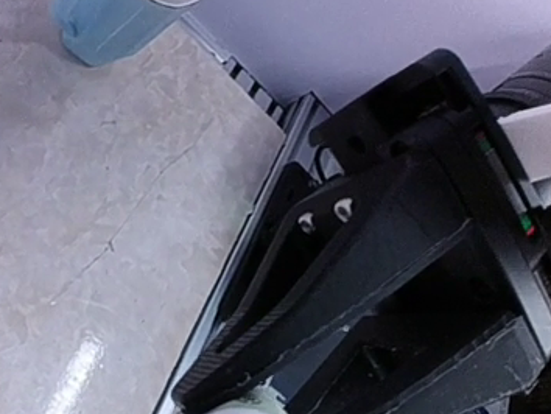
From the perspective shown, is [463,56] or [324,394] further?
[463,56]

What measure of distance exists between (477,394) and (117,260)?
0.33m

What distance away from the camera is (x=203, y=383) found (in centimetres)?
11.2

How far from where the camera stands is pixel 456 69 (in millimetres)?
130

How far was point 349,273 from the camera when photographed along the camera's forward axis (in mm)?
116

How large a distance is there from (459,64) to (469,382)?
3.04 inches

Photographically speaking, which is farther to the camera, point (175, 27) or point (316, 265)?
point (175, 27)

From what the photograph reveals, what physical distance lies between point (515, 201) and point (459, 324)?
3.4 cm

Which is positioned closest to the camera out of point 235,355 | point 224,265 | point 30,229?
point 235,355

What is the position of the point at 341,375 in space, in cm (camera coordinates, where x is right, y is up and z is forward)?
(1.9, -4.8, 15.1)

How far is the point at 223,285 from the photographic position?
47.0 centimetres

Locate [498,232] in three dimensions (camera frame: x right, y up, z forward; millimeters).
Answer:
(53, -5, 124)

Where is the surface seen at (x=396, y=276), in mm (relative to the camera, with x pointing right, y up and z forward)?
(26, -15, 117)

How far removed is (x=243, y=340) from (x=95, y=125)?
351 mm

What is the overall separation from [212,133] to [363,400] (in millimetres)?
419

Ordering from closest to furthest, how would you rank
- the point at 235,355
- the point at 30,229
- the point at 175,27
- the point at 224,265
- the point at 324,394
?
the point at 235,355 → the point at 324,394 → the point at 30,229 → the point at 224,265 → the point at 175,27

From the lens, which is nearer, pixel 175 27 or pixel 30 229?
pixel 30 229

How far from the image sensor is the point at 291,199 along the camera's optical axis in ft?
1.81

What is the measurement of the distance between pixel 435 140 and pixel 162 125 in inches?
15.10

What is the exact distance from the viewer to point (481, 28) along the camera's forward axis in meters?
0.52

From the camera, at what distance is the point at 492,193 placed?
0.12 m

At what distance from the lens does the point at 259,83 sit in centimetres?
63.0

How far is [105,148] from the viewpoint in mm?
425
